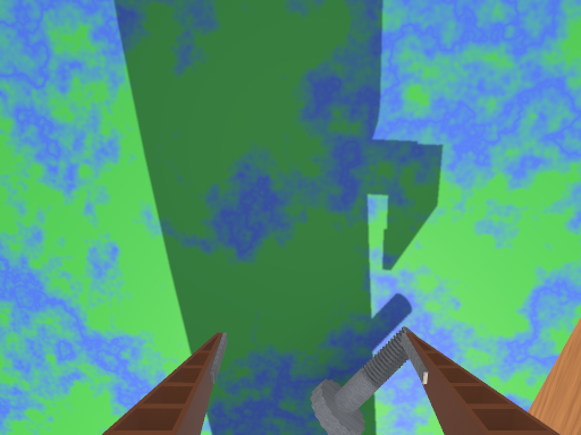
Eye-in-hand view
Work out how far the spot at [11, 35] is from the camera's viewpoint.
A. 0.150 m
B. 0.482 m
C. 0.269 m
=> A
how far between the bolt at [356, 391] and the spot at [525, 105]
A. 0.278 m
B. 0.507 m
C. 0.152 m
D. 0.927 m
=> C
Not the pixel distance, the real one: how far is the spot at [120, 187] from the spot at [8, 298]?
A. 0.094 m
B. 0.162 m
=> A
